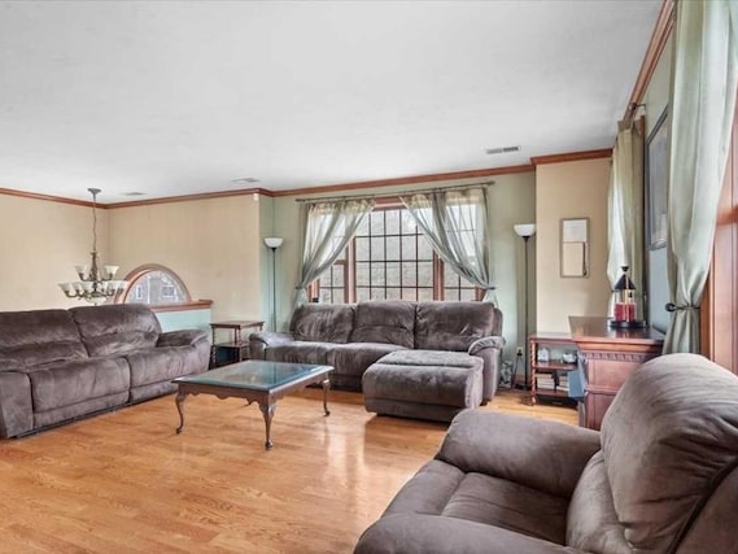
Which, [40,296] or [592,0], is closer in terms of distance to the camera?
[592,0]

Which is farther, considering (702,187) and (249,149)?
(249,149)

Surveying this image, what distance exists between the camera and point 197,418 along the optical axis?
12.7 ft

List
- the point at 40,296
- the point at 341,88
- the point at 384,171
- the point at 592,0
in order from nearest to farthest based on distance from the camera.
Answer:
the point at 592,0 → the point at 341,88 → the point at 384,171 → the point at 40,296

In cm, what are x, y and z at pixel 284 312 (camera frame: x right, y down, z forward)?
(-121, 50, 628)

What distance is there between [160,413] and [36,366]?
46.1 inches

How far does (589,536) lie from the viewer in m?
1.10

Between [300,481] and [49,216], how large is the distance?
6127mm

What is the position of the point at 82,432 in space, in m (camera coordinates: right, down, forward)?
(-2.33, 1.26, 3.57)

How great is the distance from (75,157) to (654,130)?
5.11 metres

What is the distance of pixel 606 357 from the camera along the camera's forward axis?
2208 millimetres

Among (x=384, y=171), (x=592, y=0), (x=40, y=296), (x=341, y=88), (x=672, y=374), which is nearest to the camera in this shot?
(x=672, y=374)

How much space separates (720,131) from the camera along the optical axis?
4.98 ft

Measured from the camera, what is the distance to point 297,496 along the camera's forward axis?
2.46 metres

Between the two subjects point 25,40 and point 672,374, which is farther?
point 25,40

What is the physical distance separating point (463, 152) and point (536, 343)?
6.64ft

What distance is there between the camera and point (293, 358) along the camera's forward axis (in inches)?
191

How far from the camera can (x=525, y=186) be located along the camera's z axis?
495 centimetres

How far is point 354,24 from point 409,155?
92.7 inches

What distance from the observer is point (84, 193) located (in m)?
6.37

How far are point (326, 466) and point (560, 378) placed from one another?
102 inches

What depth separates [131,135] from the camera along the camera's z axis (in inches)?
152

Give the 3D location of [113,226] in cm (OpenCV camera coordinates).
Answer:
(-425, -84, 731)
